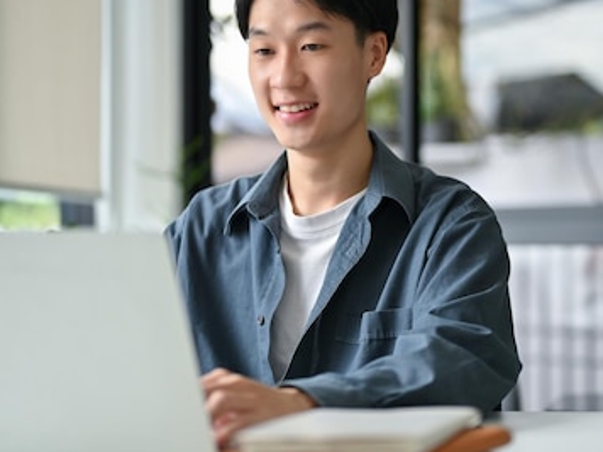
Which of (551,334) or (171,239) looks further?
(551,334)

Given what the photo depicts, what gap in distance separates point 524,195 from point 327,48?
310 centimetres

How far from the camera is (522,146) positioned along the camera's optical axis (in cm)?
484

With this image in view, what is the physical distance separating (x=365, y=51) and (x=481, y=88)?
119 inches

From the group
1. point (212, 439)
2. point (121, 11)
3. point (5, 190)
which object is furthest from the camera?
point (121, 11)

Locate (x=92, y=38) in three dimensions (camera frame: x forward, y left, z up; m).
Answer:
(4.34, 0.63, 0.57)

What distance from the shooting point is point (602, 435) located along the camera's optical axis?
4.90ft

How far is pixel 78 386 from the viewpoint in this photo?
4.25 feet

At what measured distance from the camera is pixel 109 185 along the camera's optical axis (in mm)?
4537

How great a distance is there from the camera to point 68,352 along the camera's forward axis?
4.19 feet

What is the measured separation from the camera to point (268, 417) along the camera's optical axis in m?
1.35

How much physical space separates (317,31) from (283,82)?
0.08 metres

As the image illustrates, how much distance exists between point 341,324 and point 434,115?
308 centimetres

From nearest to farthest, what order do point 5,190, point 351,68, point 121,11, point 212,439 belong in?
point 212,439
point 351,68
point 5,190
point 121,11

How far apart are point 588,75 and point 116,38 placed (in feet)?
5.01

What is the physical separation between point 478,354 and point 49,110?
2706 millimetres

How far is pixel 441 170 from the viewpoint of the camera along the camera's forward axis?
485 centimetres

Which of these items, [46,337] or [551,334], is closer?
[46,337]

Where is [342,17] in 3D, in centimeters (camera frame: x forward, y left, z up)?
(185, -5, 27)

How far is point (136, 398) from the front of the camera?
1.26m

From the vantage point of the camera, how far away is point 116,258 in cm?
121

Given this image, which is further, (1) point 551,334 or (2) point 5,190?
(1) point 551,334

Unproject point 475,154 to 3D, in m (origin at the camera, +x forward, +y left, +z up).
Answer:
(4.90, -0.60, 0.25)
